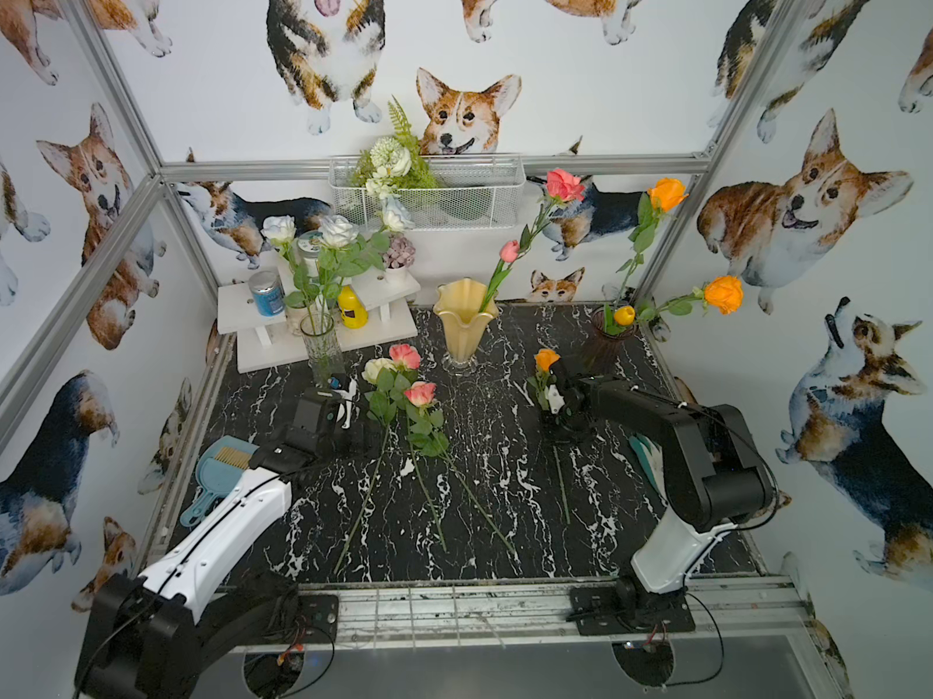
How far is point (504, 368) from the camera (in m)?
1.106
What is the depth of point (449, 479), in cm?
91.7
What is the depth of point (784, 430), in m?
0.802
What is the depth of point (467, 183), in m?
0.956
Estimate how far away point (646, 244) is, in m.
0.876
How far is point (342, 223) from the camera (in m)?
0.823
